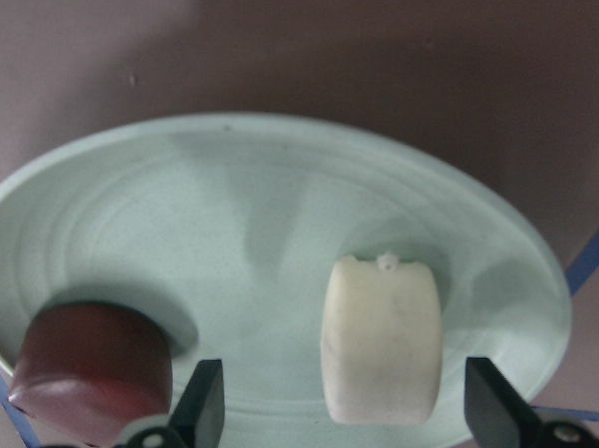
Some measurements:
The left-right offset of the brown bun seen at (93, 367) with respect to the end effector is 8.3 centimetres to the left.
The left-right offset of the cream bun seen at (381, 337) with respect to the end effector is 1.0 centimetres to the right.
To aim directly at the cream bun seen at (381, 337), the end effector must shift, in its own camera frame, up.
